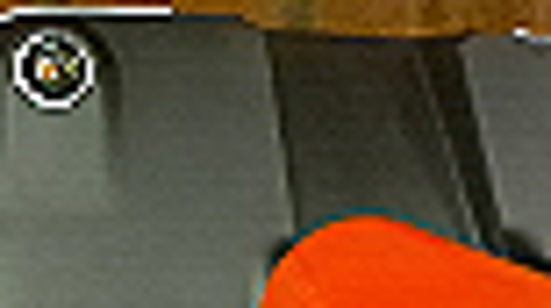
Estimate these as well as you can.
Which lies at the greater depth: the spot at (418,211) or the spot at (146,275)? the spot at (418,211)
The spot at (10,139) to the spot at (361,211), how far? 27.2 centimetres
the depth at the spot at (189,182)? 46.1 centimetres
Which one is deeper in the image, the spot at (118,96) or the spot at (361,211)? the spot at (361,211)
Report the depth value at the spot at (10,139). 41.7 centimetres
